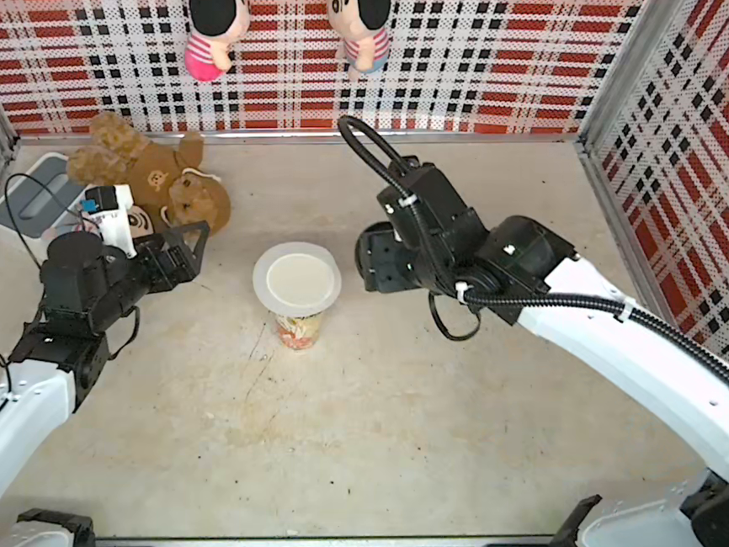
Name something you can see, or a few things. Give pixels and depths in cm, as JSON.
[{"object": "pink hanging plush doll", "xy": [218, 11], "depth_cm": 94.5}]
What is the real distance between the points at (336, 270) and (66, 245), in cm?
36.3
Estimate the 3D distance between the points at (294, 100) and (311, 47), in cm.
13.9
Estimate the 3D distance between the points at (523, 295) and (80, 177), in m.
0.770
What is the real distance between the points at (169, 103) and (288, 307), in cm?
60.2
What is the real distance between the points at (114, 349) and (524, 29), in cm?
88.5
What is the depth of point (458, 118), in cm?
127.1
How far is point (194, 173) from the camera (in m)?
1.054
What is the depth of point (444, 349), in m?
0.948
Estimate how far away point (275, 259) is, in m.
0.854
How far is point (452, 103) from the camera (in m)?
1.250
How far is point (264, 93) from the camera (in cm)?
123.7
